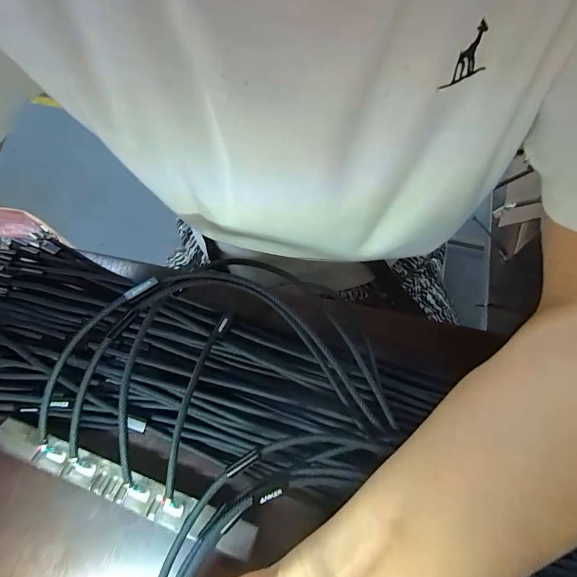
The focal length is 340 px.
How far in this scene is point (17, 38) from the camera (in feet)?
0.510

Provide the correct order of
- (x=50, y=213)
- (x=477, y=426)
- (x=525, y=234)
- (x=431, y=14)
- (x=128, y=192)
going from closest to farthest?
(x=431, y=14), (x=477, y=426), (x=50, y=213), (x=128, y=192), (x=525, y=234)

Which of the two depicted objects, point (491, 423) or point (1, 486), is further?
point (1, 486)

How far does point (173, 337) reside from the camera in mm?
239

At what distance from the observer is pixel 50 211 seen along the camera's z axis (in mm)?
514

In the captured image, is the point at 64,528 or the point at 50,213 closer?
the point at 64,528

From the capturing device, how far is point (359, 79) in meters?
0.153

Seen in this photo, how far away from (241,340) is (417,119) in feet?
0.543

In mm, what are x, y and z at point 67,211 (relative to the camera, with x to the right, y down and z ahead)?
(-355, -125, 541)

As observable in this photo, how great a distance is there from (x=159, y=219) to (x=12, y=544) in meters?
0.582

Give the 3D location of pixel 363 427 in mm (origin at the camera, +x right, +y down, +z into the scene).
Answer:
(44, 80, 202)

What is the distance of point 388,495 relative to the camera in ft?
0.516

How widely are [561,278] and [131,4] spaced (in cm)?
24.9

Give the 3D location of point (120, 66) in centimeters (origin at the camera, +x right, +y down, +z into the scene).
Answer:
(-8.2, -10.8, 16.4)

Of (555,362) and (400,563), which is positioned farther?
(555,362)

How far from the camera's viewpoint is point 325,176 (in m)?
0.192

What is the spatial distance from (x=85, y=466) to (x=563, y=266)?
0.967ft

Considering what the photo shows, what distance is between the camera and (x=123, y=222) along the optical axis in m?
0.637

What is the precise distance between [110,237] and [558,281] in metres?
0.646

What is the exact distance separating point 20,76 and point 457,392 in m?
0.306

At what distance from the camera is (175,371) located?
23.2 centimetres

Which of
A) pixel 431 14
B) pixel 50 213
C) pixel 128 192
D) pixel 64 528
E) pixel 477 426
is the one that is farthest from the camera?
pixel 128 192

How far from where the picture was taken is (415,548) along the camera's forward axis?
0.139m
